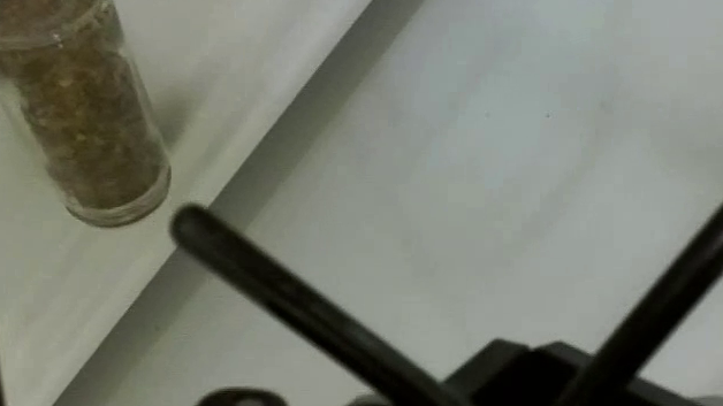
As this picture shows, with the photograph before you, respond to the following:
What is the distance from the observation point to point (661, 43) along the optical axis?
0.310m

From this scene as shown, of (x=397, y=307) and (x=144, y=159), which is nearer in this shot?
(x=144, y=159)

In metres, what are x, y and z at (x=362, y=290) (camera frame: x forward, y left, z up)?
(0.359, 0.000, -0.038)

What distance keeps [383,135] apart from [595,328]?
125mm

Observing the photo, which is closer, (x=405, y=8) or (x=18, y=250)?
(x=18, y=250)

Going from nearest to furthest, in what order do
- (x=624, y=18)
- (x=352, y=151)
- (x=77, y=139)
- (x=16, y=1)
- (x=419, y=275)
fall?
(x=16, y=1)
(x=77, y=139)
(x=624, y=18)
(x=419, y=275)
(x=352, y=151)

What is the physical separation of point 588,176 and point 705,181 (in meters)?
0.041

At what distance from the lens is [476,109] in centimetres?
34.5

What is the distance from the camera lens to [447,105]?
1.157 ft

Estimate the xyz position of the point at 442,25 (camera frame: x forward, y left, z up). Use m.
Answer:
(0.361, -0.034, 0.073)

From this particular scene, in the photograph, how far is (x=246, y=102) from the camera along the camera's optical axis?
329 mm

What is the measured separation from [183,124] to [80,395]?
0.195m

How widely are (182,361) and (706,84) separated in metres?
0.263

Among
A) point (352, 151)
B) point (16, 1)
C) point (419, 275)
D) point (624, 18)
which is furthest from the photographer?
point (352, 151)

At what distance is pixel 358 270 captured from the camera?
363mm

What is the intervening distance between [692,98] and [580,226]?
5.8 centimetres

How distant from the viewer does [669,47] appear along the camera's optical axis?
308mm

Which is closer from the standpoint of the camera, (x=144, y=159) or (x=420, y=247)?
(x=144, y=159)

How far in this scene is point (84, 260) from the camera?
340mm

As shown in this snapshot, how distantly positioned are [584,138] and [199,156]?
147 mm

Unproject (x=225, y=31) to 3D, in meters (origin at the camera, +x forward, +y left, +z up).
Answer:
(0.312, 0.049, 0.061)

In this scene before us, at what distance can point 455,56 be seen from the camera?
13.97 inches

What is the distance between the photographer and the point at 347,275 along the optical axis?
36.6 centimetres
